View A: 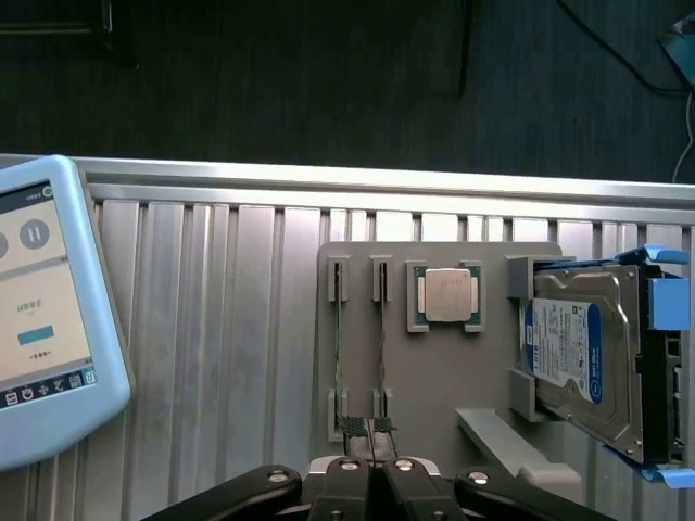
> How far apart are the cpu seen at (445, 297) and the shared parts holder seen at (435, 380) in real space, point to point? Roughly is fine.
roughly 7 cm
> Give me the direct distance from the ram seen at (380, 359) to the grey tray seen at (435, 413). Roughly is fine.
It comes to 6 cm.
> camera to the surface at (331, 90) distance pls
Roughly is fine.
Looks like 123 cm.
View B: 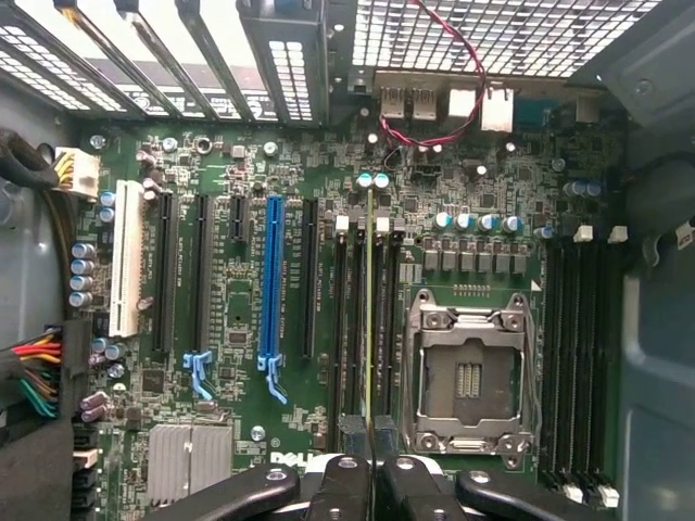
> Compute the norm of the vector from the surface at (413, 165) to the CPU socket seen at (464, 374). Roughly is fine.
Best guess: 13 cm.
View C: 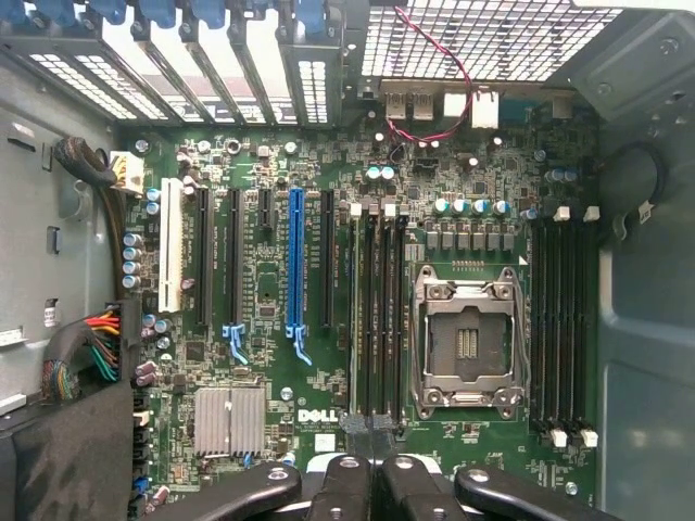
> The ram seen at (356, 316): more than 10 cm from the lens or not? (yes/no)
Yes
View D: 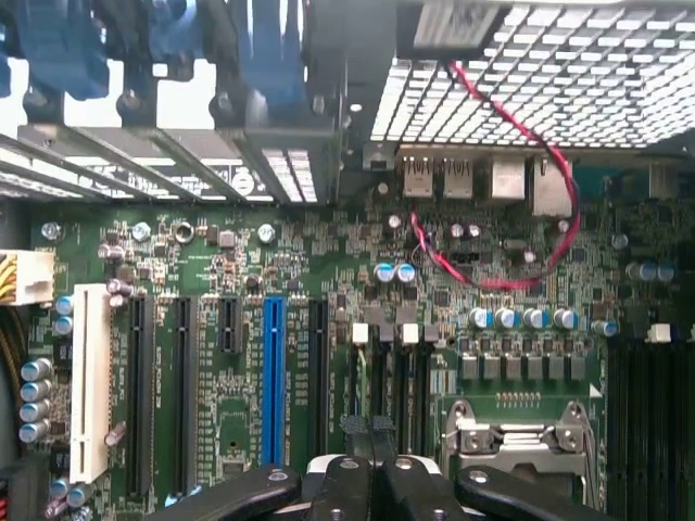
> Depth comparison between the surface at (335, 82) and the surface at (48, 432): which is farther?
The surface at (48, 432), by depth.
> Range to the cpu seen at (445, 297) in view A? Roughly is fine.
About 35 cm from the camera.
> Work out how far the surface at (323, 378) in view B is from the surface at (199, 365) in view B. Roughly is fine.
roughly 7 cm
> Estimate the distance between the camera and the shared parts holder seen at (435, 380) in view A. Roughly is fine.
Roughly 36 cm.
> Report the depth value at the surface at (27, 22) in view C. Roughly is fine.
About 18 cm from the camera.
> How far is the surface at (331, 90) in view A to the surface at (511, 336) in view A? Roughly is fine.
About 105 cm.
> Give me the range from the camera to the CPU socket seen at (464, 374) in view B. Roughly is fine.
It's about 25 cm away.
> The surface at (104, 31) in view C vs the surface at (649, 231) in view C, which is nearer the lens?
The surface at (104, 31) in view C, by the look of it.
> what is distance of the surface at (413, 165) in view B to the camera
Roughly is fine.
It's 25 cm away.
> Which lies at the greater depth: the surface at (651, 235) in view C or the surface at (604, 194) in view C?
The surface at (604, 194) in view C is deeper.
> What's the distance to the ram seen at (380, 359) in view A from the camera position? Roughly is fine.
Roughly 36 cm.
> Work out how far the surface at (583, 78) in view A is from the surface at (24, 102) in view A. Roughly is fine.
163 cm or so.
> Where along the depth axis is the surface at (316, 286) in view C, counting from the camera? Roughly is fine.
29 cm from the camera.
